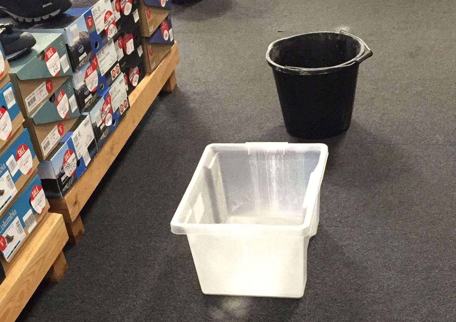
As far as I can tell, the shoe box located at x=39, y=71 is 7 ft from the camera.
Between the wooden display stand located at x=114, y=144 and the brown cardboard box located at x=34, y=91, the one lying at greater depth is the wooden display stand.
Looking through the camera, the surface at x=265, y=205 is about 8 ft away.
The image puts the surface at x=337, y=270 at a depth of 7 ft.
